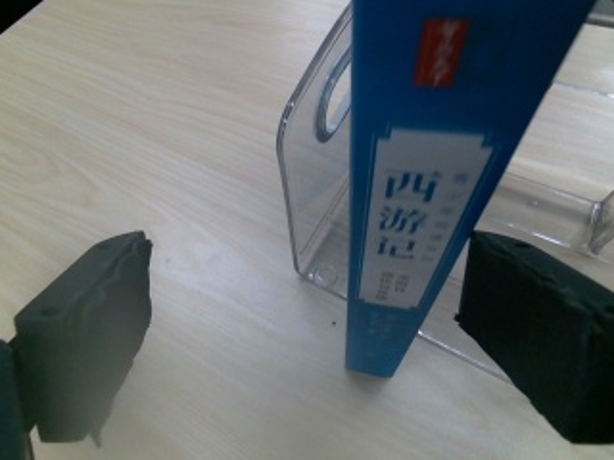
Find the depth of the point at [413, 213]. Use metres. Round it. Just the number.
0.10
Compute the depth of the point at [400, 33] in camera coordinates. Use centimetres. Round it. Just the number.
7
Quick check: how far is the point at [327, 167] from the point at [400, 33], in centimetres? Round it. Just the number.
18
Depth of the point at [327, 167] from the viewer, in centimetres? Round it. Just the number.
25
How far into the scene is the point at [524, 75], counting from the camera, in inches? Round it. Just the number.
3
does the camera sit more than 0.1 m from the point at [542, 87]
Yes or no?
No.
